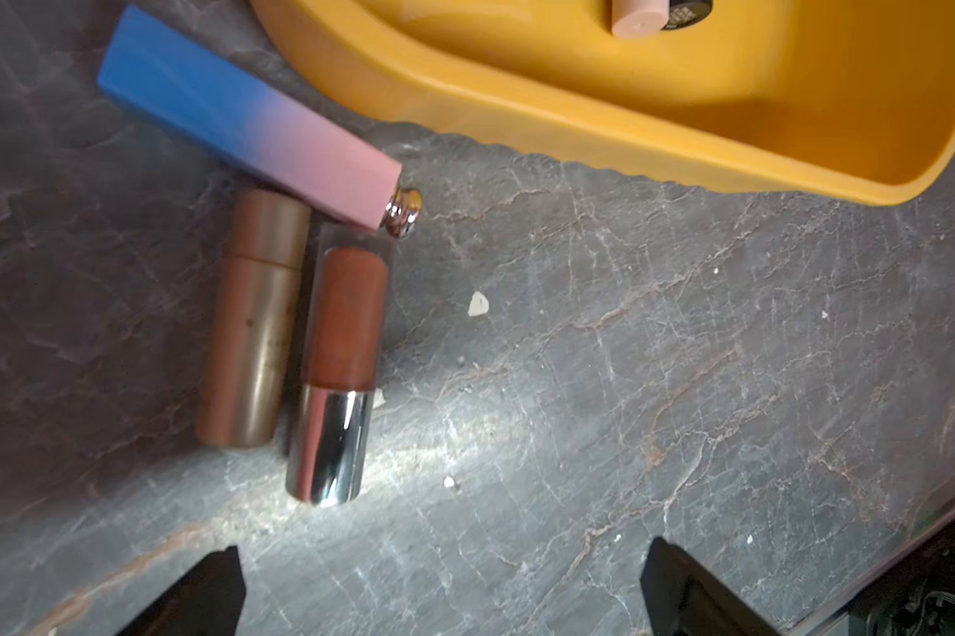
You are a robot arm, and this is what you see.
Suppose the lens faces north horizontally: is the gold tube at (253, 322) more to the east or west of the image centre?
west
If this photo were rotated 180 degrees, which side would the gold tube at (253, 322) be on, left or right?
right
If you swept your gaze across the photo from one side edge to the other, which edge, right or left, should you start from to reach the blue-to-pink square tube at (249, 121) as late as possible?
right
